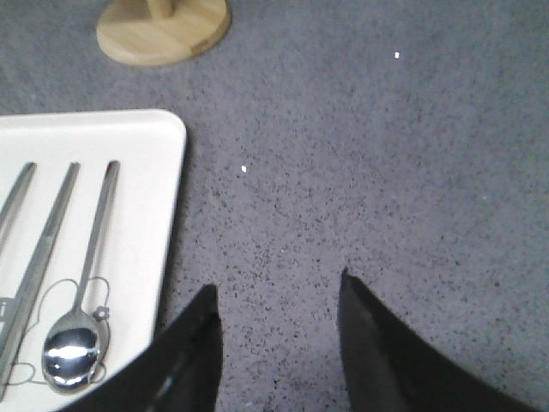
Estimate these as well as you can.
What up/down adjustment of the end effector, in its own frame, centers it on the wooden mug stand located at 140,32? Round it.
8 centimeters up.
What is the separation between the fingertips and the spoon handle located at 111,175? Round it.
28 centimeters.
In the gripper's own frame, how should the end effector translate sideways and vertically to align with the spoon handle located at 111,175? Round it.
14 centimeters left / 4 centimeters down.
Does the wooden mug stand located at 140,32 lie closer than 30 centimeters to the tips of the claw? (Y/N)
N.
